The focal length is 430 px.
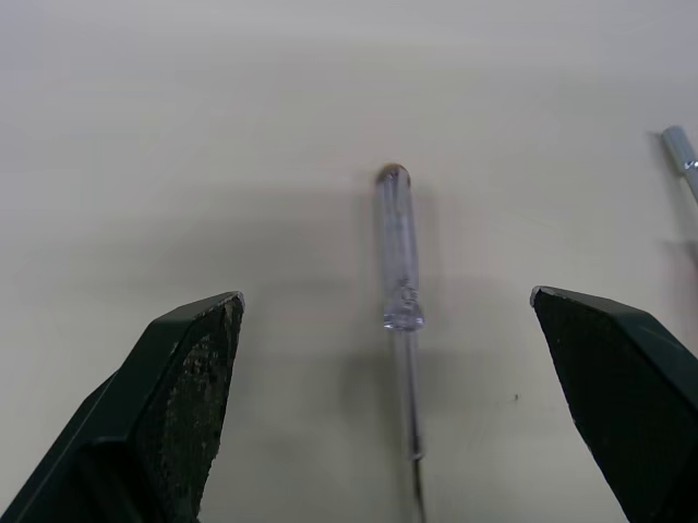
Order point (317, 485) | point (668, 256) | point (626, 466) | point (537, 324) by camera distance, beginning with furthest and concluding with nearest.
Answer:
point (668, 256)
point (537, 324)
point (317, 485)
point (626, 466)

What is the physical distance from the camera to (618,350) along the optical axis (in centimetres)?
7.1

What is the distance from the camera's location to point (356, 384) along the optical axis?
0.115 m

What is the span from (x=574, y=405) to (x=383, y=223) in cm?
8.3

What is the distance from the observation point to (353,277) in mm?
134

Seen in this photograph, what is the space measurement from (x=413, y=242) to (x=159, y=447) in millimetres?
103

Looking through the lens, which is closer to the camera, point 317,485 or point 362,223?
point 317,485

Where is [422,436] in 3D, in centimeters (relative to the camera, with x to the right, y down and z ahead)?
(1.8, 4.3, 10.6)

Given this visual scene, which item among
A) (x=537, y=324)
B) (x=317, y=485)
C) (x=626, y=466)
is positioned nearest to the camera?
(x=626, y=466)

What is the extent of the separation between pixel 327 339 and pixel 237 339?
31mm

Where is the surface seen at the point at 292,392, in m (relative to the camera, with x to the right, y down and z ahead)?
(-0.015, 0.033, 0.111)

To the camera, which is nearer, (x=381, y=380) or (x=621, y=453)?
(x=621, y=453)

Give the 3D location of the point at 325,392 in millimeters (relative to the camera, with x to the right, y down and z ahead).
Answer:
(-6, 34, 113)

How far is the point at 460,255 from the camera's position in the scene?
143 millimetres

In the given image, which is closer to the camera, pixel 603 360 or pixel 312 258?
pixel 603 360

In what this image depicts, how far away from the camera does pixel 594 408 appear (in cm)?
7.7

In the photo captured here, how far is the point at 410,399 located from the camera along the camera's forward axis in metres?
0.113

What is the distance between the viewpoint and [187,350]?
0.070 metres

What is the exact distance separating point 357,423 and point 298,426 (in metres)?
0.015

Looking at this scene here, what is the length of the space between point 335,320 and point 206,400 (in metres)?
0.053

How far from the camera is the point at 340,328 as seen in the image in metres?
0.124

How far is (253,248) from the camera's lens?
0.136 m

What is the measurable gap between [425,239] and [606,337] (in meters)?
0.077
